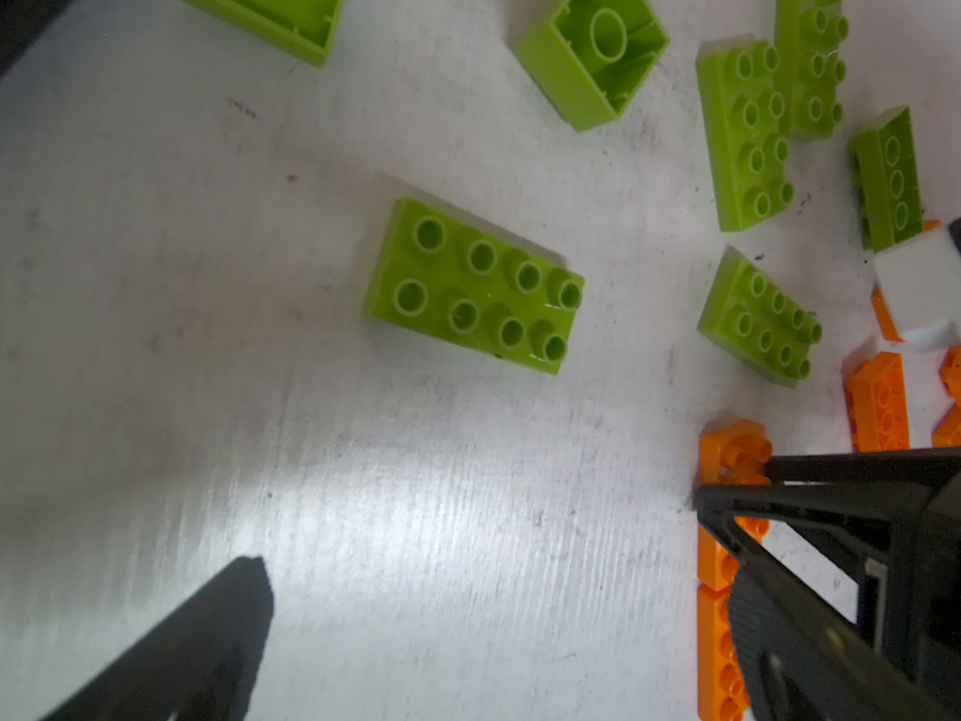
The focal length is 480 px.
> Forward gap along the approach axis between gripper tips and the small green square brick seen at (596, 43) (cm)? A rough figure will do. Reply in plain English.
10 centimeters in the pointing direction.
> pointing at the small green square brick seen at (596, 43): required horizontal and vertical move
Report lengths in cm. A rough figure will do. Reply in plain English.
You'd go 3 centimeters to the right and 9 centimeters up.
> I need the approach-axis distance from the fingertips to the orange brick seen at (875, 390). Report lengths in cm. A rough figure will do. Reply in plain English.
14 centimeters more.
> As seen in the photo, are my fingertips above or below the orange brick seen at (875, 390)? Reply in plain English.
In the photo, the fingertips are below the orange brick seen at (875, 390).
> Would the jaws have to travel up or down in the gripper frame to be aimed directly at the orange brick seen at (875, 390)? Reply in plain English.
To aim directly at the orange brick seen at (875, 390), the end effector must shift, in its own frame, down.
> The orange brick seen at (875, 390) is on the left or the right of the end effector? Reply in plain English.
Hmm, right.
